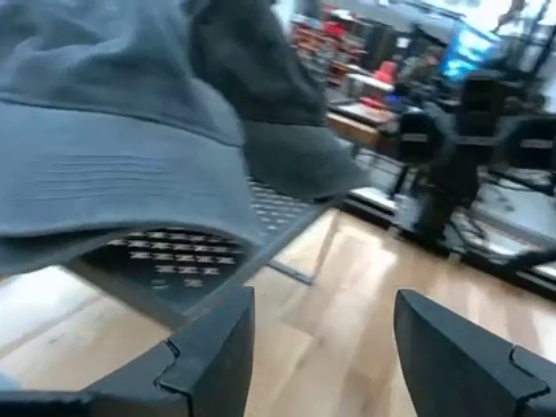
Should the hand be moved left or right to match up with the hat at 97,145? Left
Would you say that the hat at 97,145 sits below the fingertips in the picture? No
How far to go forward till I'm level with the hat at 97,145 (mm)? 111 mm
